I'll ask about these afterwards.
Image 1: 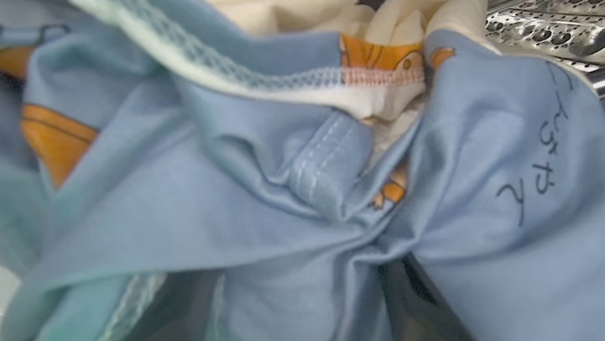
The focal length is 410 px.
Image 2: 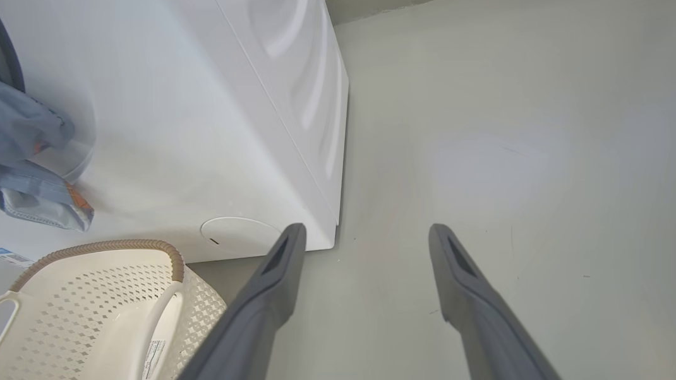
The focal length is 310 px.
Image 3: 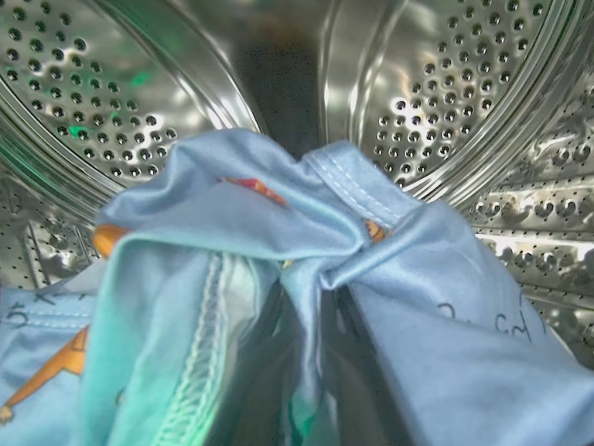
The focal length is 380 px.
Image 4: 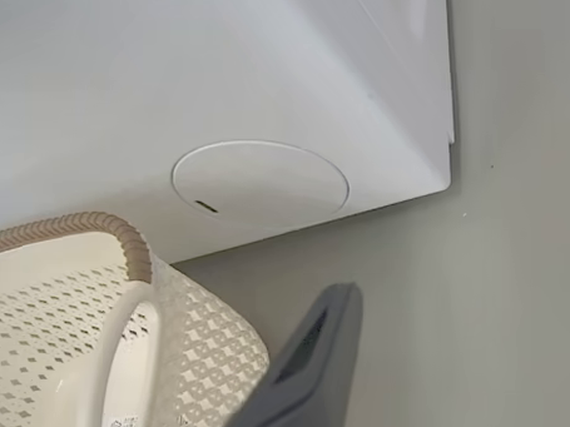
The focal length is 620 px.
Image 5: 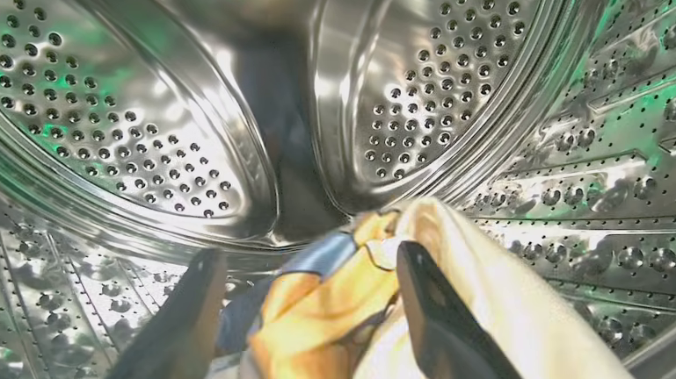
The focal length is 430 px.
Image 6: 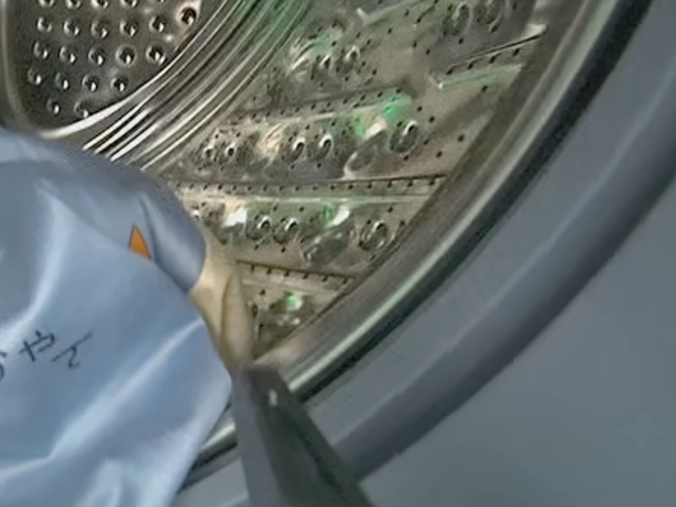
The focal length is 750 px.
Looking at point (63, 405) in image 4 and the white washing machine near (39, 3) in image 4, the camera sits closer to the white washing machine near (39, 3) in image 4.
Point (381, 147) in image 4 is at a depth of 357 mm.
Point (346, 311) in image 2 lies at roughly 403 mm from the camera.
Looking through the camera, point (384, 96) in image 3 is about 327 mm away.
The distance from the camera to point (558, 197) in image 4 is 365 mm.
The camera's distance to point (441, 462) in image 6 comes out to 159 mm.
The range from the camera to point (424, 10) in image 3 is 284 mm.
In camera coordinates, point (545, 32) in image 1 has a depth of 323 mm.
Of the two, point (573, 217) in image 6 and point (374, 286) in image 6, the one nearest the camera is point (573, 217) in image 6.
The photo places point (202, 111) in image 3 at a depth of 340 mm.
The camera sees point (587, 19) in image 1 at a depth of 300 mm.
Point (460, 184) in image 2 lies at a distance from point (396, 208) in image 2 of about 101 mm.
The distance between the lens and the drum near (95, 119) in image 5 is 354 mm.
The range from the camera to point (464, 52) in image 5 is 349 mm.
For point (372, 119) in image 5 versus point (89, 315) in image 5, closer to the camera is point (89, 315) in image 5.
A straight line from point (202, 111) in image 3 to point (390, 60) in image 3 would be 168 mm long.
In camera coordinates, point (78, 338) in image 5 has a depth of 291 mm.
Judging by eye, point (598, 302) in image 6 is 146 mm from the camera.
